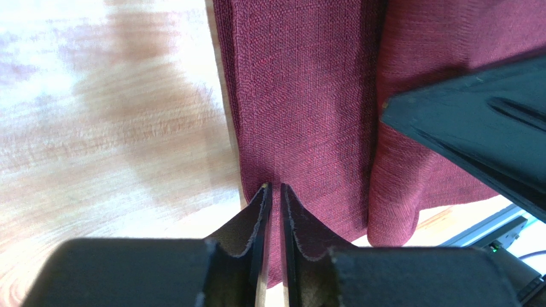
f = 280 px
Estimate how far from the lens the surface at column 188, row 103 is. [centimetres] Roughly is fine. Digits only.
11

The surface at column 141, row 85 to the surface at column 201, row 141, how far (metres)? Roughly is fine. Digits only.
0.03

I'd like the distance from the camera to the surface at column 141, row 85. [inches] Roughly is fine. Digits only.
4

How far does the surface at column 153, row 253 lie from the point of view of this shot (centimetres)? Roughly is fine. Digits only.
3

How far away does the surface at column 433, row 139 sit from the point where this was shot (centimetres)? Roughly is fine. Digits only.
11

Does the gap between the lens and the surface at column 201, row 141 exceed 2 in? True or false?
True

